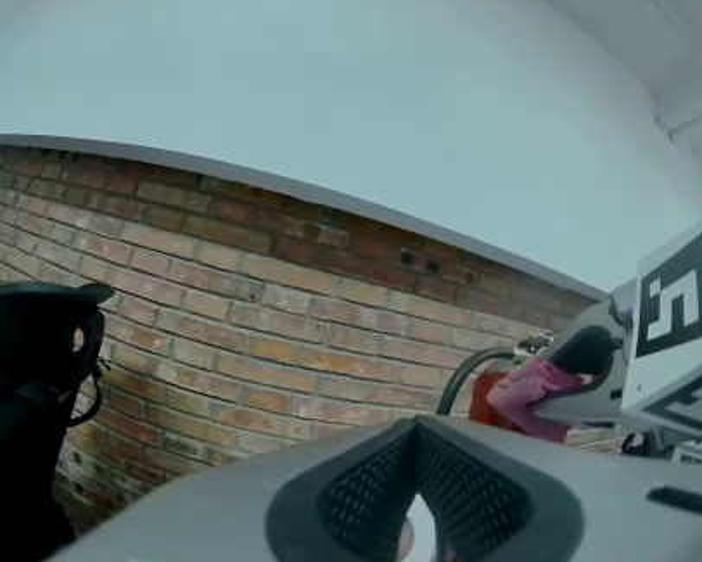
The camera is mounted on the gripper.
Given the point at 275,168 and the point at 350,255, return the one closer to the camera.
A: the point at 275,168 B: the point at 350,255
A

how far is it the point at 350,255 to the point at 348,56
A: 506mm B: 231mm
A

Next, the distance between the point at 327,232 and the point at 275,168.
A: 203mm B: 289mm
A

How far apart are the point at 642,151 and the point at 255,453 in real space, point to point?
A: 3034mm B: 5032mm C: 1103mm D: 1829mm
D

How far does the point at 255,453 lie from the point of view of this shot?
A: 570mm B: 322mm
A

Distance of the point at 348,56 from the lens?
A: 547mm B: 975mm
A

